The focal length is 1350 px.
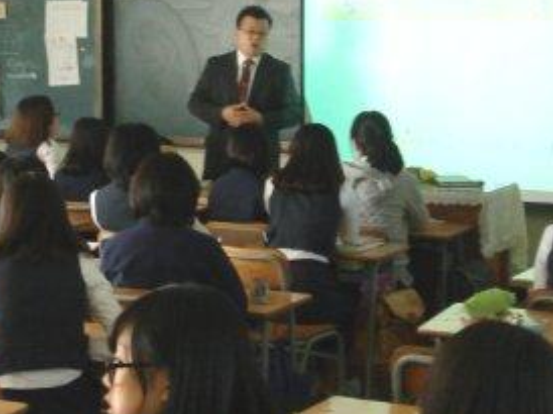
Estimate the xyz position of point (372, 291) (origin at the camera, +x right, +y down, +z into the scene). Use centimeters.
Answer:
(42, 37, 601)

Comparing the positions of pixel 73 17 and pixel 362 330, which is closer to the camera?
pixel 362 330

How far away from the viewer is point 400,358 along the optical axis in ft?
12.7

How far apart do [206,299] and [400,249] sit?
404 cm

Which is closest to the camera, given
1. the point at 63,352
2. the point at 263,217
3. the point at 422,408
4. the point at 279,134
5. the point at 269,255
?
the point at 422,408

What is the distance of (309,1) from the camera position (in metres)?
8.32

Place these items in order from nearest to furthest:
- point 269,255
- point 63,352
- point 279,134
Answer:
1. point 63,352
2. point 269,255
3. point 279,134

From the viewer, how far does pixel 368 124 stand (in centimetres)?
645

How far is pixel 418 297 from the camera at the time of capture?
6.21m

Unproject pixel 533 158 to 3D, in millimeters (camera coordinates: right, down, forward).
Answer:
(1478, -279, 7902)

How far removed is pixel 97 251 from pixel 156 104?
11.8ft

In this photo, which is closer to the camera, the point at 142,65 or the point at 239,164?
the point at 239,164

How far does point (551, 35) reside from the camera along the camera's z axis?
7.71m

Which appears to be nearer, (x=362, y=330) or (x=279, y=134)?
(x=362, y=330)

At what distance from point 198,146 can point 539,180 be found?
7.72 ft

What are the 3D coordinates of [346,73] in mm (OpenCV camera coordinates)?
(423, -813, 8310)

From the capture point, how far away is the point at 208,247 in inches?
180

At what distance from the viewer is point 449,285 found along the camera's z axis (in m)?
6.97

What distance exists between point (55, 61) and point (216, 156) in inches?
99.6

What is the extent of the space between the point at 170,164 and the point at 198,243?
0.95ft

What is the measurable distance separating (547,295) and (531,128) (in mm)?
3446

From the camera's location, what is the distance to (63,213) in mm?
3933

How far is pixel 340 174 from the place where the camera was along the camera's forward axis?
586 centimetres
